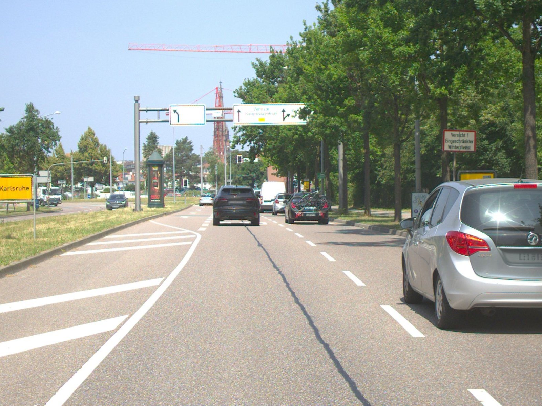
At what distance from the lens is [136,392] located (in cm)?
841

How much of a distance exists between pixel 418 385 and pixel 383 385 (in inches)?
10.1

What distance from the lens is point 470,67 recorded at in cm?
3313

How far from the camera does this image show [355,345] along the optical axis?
10.9 m

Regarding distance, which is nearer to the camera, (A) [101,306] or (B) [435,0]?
(A) [101,306]

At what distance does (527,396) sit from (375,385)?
112cm

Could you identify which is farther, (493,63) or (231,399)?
(493,63)

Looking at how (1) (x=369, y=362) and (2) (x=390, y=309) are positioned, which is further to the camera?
(2) (x=390, y=309)

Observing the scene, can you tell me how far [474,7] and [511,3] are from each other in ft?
10.7

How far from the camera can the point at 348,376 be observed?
29.9ft

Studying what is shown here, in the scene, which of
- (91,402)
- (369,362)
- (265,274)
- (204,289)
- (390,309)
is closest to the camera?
(91,402)

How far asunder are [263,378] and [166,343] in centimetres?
204

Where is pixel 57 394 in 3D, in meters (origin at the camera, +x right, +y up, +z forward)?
(-1.54, -1.37, 8.33)

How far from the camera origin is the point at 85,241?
27.9 meters

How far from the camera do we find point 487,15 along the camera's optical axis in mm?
27715

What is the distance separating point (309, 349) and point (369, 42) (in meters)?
25.7

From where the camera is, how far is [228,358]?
32.6 ft

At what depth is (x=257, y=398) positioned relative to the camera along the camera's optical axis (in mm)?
8156

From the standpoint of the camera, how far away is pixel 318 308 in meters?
14.0

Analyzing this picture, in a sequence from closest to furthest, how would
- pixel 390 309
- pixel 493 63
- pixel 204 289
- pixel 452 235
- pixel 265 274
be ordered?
pixel 452 235, pixel 390 309, pixel 204 289, pixel 265 274, pixel 493 63

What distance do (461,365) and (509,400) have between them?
153cm

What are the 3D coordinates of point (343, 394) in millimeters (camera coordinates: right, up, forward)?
(521, -1371, 8376)

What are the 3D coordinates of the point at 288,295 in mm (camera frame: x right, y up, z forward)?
(231, -1235, 15581)
